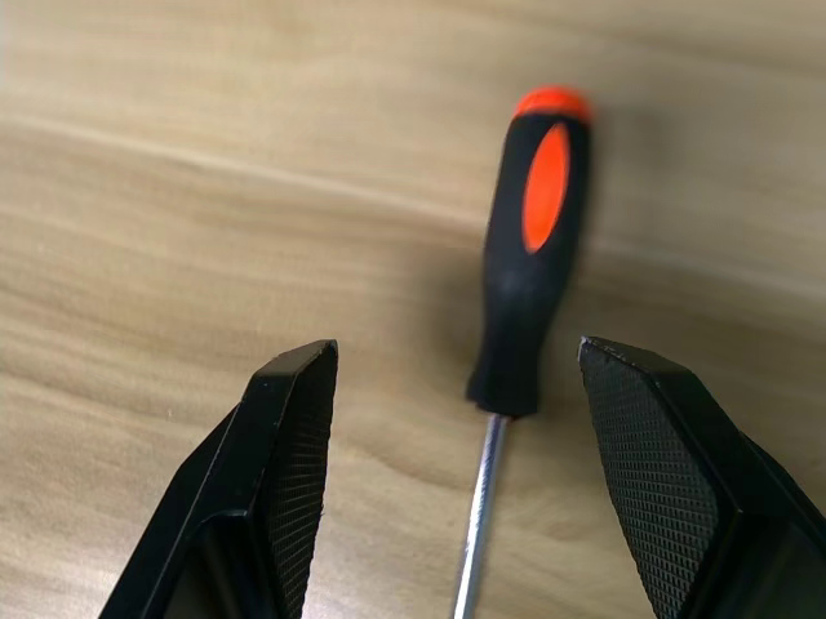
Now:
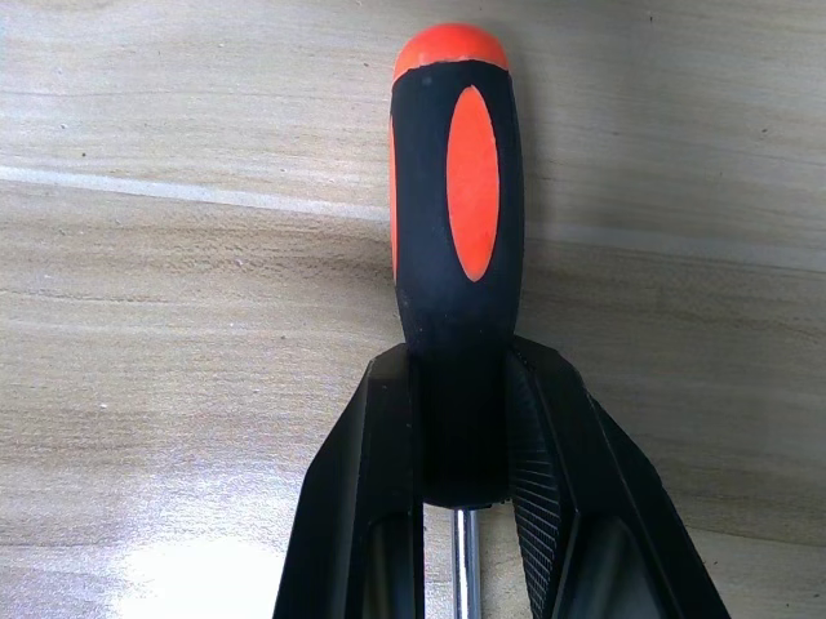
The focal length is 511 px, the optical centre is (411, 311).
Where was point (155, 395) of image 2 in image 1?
[297, 325]
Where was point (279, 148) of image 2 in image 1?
[409, 165]
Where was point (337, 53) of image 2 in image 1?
[458, 105]
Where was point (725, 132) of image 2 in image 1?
[739, 188]
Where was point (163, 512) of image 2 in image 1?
hidden
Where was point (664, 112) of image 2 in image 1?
[693, 170]
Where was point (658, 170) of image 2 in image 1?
[685, 210]
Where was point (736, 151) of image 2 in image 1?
[746, 203]
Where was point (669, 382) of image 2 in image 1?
hidden
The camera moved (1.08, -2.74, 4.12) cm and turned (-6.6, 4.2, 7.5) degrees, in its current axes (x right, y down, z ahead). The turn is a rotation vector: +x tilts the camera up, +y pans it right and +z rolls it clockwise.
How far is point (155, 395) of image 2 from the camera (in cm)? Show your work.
Same point in image 1: (297, 325)
Lens distortion: small
Corrected for the turn = (297, 325) rotated by (6.6, -4.2, -7.5) degrees = (256, 283)
Parallax in y = 283 − 395 = -112 px
Pixels from centre = 283 − 311 = -28 px
Depth = (focal length × move down − pixels from centre × move ahead) ÷ parallax = (511 × (-2.74) − (-28) × 4.12) ÷ (-112) = (-1400.14 − (-115.36)) ÷ (-112) = -1284.78 ÷ (-112) = 11.5 cm
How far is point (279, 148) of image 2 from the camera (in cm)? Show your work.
Same point in image 1: (409, 165)
Lens distortion: small
Corrected for the turn = (409, 165) rotated by (6.6, -4.2, -7.5) degrees = (347, 102)
Parallax in x = 347 − 279 = 68 px
Pixels from centre = 347 − 411 = -64 px
Depth = (focal length × move right − pixels from centre × move ahead) ÷ parallax = (511 × 1.08 − (-64) × 4.12) ÷ 68 = (551.88 − (-263.68)) ÷ 68 = 815.56 ÷ 68 = 12.0 cm
